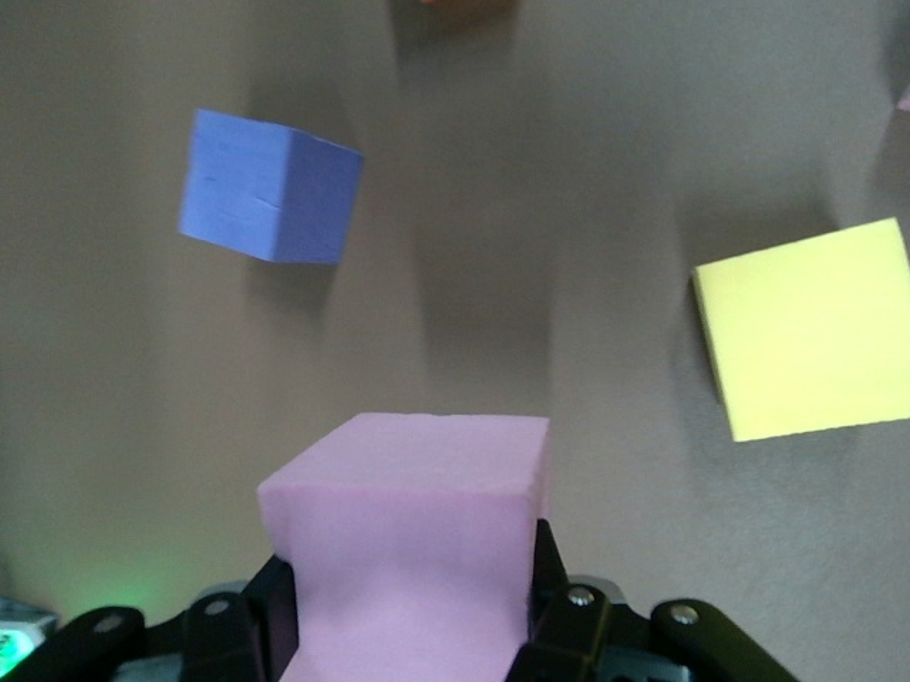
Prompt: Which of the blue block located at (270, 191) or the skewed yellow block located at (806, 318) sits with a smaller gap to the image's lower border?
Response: The skewed yellow block.

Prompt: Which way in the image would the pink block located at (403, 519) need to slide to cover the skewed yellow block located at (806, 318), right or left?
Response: Right.

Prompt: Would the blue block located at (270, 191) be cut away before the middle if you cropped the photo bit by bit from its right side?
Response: No.

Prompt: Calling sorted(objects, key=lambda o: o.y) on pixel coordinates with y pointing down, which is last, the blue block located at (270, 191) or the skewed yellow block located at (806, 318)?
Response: The skewed yellow block.

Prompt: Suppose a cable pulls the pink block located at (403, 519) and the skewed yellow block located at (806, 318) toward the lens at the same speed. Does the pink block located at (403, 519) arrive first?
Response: Yes.

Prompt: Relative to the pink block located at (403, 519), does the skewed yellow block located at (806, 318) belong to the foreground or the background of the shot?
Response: The background.

